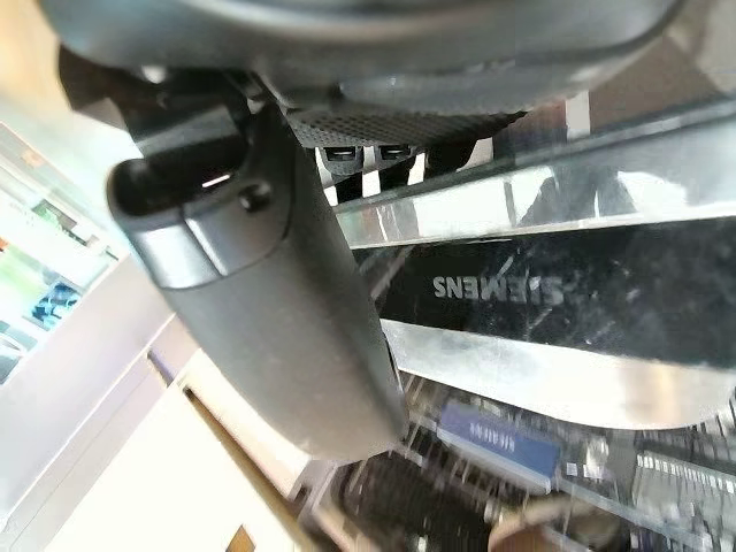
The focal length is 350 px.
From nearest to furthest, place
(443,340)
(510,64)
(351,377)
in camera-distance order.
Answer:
(510,64)
(351,377)
(443,340)

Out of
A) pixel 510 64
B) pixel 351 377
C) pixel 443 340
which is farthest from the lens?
pixel 443 340

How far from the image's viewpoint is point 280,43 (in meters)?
0.042

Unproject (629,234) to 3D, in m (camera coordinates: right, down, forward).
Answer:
(0.070, -0.014, 0.093)

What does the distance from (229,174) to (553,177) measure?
8.3 centimetres

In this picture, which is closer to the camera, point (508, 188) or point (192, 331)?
point (192, 331)

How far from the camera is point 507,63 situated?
0.048m

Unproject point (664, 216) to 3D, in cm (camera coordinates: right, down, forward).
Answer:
(7.3, -1.7, 8.5)

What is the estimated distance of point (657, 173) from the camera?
8.2cm

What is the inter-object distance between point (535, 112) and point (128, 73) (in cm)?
11.1

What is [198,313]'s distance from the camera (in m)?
0.061

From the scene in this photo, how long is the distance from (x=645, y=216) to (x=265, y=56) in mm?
94

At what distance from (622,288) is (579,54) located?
0.240ft

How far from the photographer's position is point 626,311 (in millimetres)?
99

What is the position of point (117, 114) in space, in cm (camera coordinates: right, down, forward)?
(-3.5, -2.4, 4.9)

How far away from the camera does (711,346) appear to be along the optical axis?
9.0 centimetres

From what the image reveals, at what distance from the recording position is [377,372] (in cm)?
8.3

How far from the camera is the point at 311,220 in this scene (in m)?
0.058

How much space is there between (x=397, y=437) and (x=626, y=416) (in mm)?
79

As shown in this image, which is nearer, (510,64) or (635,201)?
(510,64)

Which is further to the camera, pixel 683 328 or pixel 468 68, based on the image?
pixel 683 328

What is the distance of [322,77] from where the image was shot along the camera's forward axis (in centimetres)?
4.9
